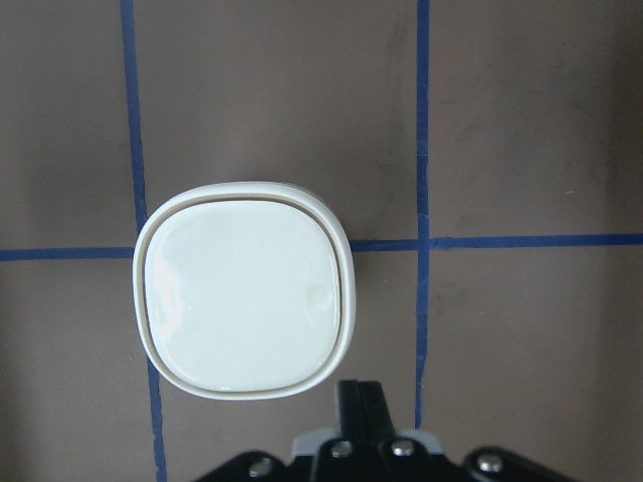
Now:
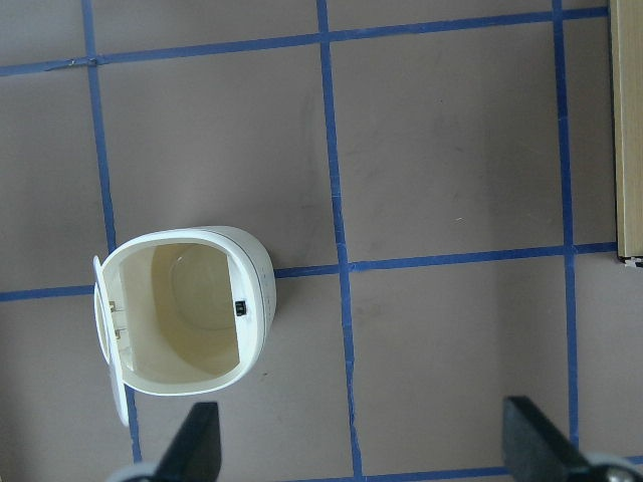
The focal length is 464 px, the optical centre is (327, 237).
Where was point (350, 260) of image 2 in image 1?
[432, 235]
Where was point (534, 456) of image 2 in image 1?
on the gripper
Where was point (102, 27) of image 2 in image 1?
out of view
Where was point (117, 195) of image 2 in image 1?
[149, 137]
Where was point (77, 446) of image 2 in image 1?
[87, 438]
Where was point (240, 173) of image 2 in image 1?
[305, 118]
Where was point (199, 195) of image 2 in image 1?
[252, 143]
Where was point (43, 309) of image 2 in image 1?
[51, 274]
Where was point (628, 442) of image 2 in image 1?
out of view
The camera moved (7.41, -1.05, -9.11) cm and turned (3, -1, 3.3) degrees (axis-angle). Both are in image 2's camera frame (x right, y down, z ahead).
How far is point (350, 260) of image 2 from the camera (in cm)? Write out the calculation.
Same point in image 1: (432, 235)
Lens distortion: small
Without the rotation = (432, 235) rotated by (-3, 1, -3.3) degrees = (441, 253)
Parallax in x = 441 - 350 = 91 px
Pixels from centre = 441 - 327 = 114 px
Depth = (focal length × move right - pixels from centre × move ahead) / parallax = (464 × 7.41 - 114 × (-9.11)) / 91 = (3438.24 - (-1038.54)) / 91 = 4476.78 / 91 = 49.2 cm
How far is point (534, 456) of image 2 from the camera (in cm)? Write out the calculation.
Same point in image 1: it moves with the camera, so can't triangulate
Estimated depth ≈ 12.3 cm
